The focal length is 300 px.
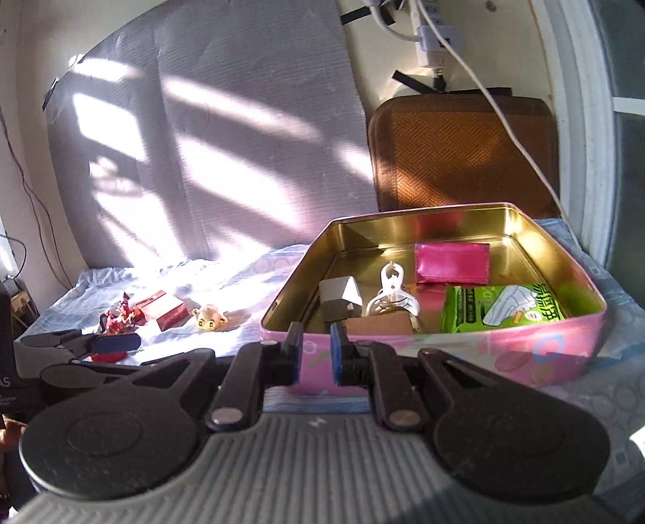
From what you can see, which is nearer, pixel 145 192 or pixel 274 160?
pixel 274 160

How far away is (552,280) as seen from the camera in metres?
0.273

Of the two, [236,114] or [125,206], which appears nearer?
[236,114]

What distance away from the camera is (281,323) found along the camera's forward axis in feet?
0.936

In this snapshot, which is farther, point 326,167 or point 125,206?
point 125,206

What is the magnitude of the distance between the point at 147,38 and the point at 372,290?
62.1 cm

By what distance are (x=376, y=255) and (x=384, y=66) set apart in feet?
1.043

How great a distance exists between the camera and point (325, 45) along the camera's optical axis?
1.309 ft

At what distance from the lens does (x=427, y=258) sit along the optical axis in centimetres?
36.6

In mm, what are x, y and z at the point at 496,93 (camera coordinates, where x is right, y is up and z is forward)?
(307, 288, 391)

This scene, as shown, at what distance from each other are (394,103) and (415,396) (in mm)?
461

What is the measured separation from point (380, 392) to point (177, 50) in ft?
1.991

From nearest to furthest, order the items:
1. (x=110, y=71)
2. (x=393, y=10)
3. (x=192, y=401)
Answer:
(x=192, y=401) → (x=393, y=10) → (x=110, y=71)

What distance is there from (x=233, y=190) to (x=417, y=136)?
1.097 feet

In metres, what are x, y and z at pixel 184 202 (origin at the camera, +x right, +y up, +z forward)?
(-0.266, 0.116, 0.550)

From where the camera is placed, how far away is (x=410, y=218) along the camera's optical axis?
46.2 centimetres

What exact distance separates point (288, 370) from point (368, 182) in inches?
17.26

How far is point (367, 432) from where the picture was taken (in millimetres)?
53

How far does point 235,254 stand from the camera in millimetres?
587

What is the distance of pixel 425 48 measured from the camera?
33.3 cm

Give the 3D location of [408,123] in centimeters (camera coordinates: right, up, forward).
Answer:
(14.1, 21.6, 42.1)

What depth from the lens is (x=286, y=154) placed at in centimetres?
49.0

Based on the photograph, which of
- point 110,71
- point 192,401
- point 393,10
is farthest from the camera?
point 110,71
